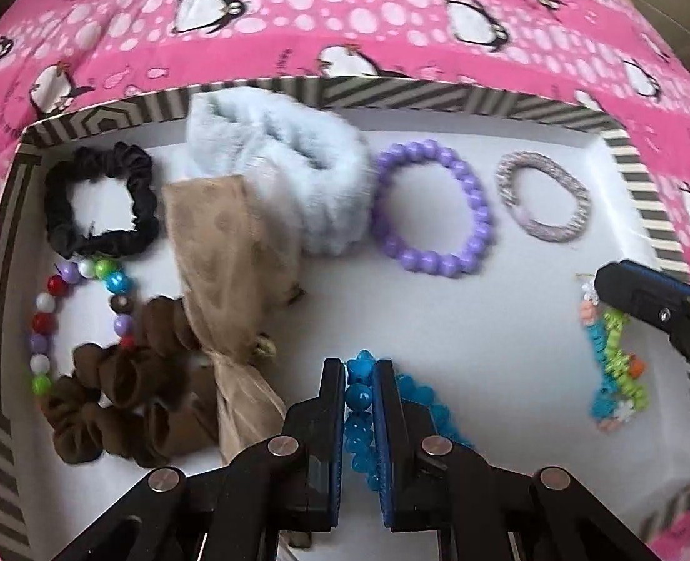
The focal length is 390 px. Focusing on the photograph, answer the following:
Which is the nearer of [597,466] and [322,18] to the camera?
[597,466]

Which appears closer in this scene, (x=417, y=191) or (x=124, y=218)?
(x=124, y=218)

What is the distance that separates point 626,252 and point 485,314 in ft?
0.377

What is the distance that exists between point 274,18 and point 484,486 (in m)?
0.262

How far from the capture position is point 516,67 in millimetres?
229

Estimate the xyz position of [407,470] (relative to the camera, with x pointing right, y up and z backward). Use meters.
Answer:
(0.013, -0.039, -0.072)

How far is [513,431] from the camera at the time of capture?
0.145 metres

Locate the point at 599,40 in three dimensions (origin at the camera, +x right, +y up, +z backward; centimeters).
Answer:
(24.0, 22.9, -25.3)

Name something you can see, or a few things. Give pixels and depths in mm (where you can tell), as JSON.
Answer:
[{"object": "fuzzy bracelet", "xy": [613, 373]}, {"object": "pale blue scrunchie", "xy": [284, 166], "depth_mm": 122}, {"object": "tan ribbon", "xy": [228, 259], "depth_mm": 108}, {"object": "black scrunchie", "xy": [100, 200], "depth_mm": 152}, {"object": "white tray", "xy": [516, 348], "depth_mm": 158}, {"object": "silver woven bracelet", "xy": [544, 194]}]

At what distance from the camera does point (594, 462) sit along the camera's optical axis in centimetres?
14.4

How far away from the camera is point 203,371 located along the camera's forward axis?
116mm

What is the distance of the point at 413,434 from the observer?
0.273 feet

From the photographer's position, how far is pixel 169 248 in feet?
0.494

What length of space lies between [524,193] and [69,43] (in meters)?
0.305

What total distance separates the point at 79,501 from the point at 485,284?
20.1cm

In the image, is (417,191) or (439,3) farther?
(439,3)

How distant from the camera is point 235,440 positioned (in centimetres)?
10.3

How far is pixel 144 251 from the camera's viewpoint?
14.8 cm
